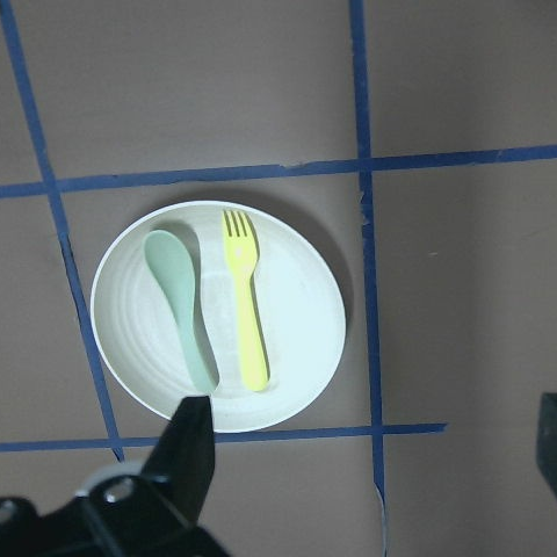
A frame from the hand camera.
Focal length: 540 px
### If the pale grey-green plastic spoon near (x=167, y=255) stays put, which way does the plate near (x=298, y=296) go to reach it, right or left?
left

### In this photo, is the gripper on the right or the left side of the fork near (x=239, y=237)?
right

